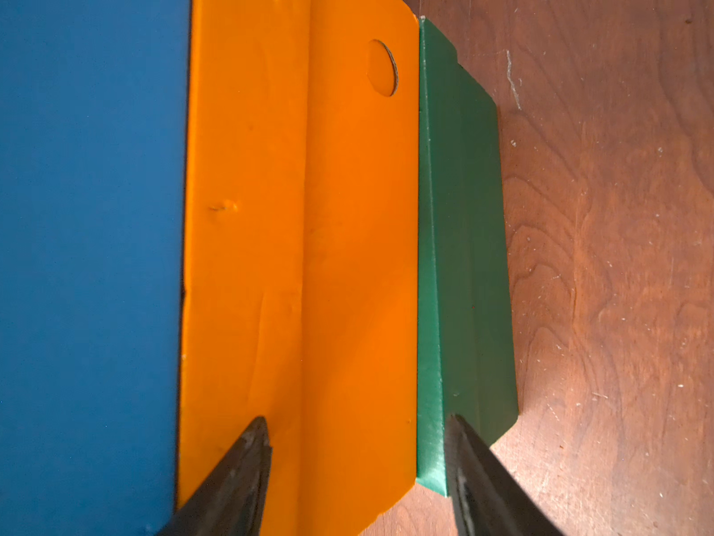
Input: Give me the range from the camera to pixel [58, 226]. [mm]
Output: ~64 mm
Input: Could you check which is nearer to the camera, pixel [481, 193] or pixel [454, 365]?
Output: Pixel [454, 365]
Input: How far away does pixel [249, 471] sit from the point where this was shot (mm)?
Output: ~78 mm
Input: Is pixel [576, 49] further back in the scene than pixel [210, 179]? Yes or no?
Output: Yes
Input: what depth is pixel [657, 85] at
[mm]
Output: ~181 mm
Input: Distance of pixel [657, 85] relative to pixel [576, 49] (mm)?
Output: ~57 mm
